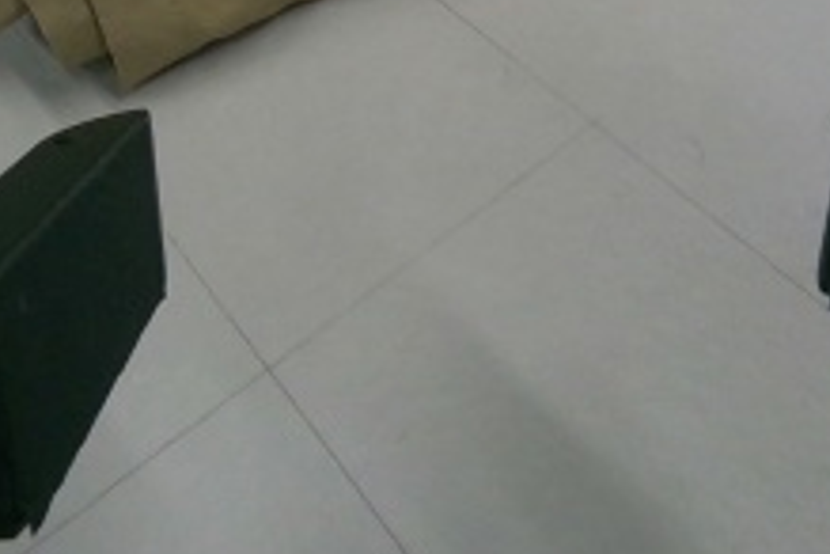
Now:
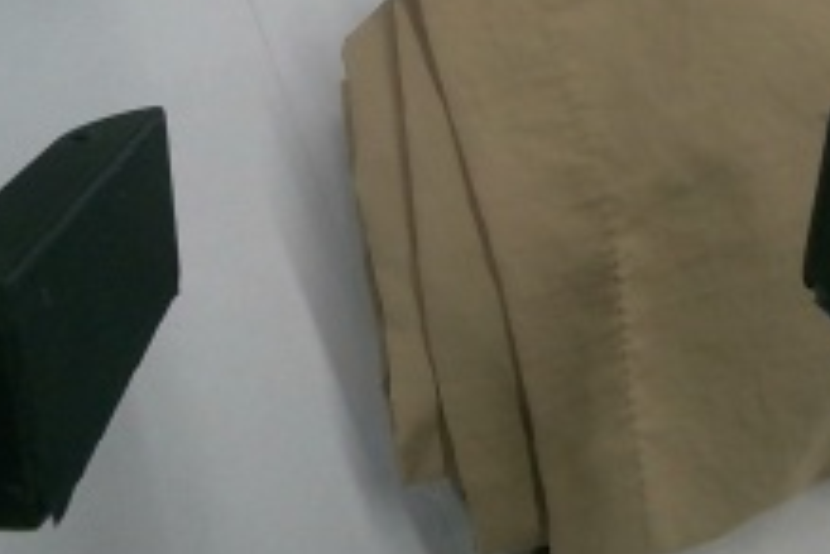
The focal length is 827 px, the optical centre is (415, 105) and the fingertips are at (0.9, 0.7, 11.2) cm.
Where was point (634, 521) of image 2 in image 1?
[170, 7]
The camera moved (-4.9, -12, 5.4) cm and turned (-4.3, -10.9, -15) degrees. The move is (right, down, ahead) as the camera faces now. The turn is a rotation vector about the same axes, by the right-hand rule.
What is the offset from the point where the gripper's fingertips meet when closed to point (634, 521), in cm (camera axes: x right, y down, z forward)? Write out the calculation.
Same point in image 1: (170, 7)
Lens distortion: small
Corrected for the turn = (170, 7) rotated by (4.3, 10.9, 15) degrees = (371, -91)
Disparity in y = -91 − 521 = -612 px
Pixels from centre = -91 − 105 = -196 px
Depth = (focal length × move down − pixels from centre × move ahead) ÷ disparity = (827 × (-12) − (-196) × 5.4) ÷ (-612) = (-9924 − (-1058.4)) ÷ (-612) = -8865.6 ÷ (-612) = 14.5 cm
Right of the camera = (x − centre x) × depth ÷ focal length = (634 − 415) × 14.5 ÷ 827 = 3.8 cm
Down from the camera = (y − centre y) × depth ÷ focal length = (521 − 105) × 14.5 ÷ 827 = 7.3 cm
From the fingertips = (right, down, depth) − fingertips = (3.8, 7.3, 14.5) − (0.9, 0.7, 11.2) = (2.9, 6.6, 3.3) cm
Would the fingertips close on that exact spot? no
